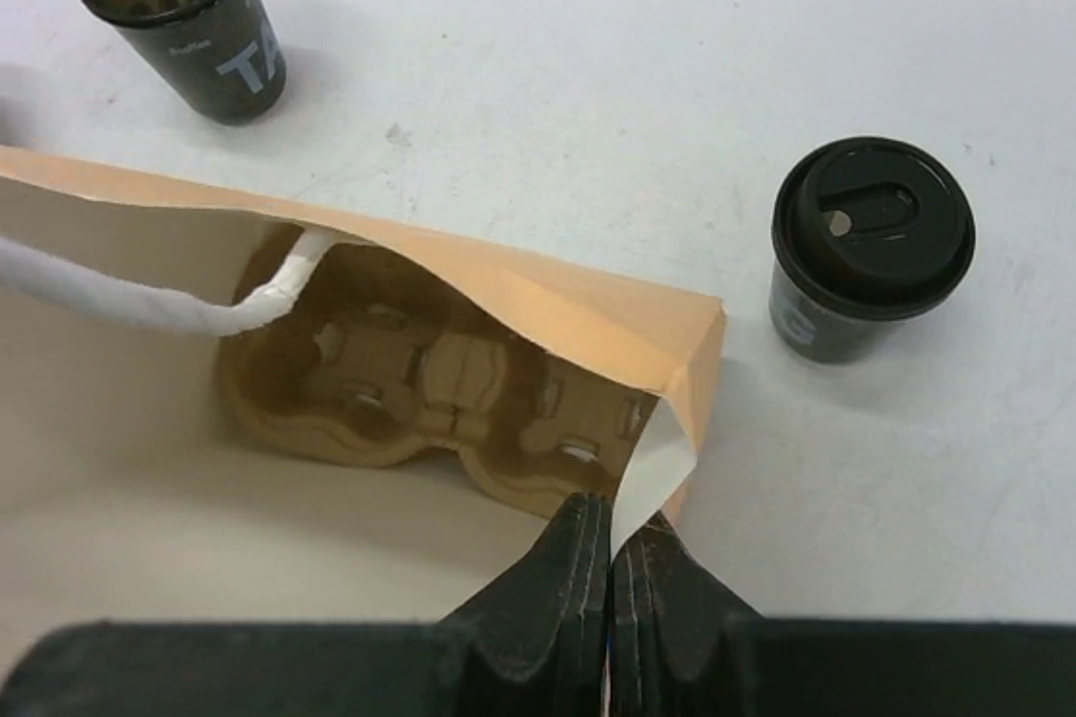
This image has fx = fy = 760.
If the brown pulp cup carrier drifted to the left in the image, would it gain clearance from the black lid?
Answer: Yes.
Suppose a pointer is wrongly resting on the brown pulp cup carrier instead of the black lid. To fix it, should it slide right or left in the picture?
Answer: Right.
